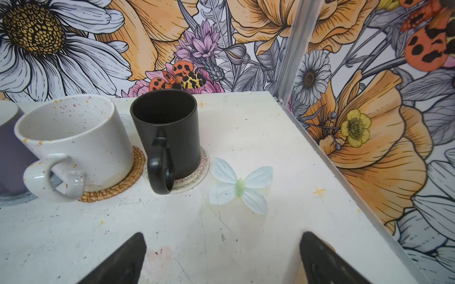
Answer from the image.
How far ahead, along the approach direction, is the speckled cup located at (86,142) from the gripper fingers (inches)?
About 3.6in along the axis.
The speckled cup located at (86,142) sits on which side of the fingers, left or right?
Hmm, left.
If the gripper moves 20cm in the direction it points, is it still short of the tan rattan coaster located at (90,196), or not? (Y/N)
N
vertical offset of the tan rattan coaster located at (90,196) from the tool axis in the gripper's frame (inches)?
The gripper should go 2.5in down.
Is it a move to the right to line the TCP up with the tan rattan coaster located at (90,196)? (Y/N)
N
